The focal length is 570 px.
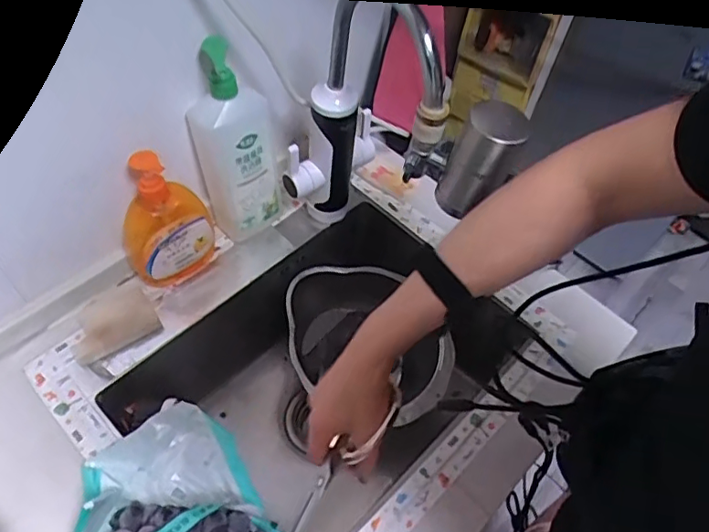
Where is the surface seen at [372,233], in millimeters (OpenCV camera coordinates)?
(26, -47, 823)

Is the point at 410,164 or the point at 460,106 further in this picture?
the point at 460,106

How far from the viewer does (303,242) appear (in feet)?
2.715

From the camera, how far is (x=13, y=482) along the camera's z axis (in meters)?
0.586

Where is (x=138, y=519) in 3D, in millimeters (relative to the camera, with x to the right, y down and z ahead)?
(-194, 227, 512)

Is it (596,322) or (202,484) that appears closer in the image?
(202,484)

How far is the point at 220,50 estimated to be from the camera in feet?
1.939

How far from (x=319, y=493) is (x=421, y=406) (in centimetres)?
28.5

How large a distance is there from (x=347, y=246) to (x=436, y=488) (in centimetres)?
36.0

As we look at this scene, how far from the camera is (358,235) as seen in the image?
829mm

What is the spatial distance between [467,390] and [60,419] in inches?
21.86

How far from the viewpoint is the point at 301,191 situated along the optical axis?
0.712 metres

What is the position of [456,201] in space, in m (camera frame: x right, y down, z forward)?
(0.096, -0.061, 0.538)

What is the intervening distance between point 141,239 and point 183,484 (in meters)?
0.272

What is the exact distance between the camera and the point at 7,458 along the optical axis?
1.958 feet

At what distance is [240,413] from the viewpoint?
0.832 meters

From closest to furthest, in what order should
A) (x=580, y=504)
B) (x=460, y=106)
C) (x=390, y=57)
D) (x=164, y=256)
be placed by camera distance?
(x=580, y=504) < (x=164, y=256) < (x=390, y=57) < (x=460, y=106)

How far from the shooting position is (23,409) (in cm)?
62.3

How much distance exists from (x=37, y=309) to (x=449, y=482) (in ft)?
1.727

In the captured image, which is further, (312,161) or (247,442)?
(247,442)

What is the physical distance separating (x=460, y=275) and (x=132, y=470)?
0.410 metres

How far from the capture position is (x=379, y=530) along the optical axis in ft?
1.926

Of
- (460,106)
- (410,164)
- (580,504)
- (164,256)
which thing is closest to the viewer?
(580,504)
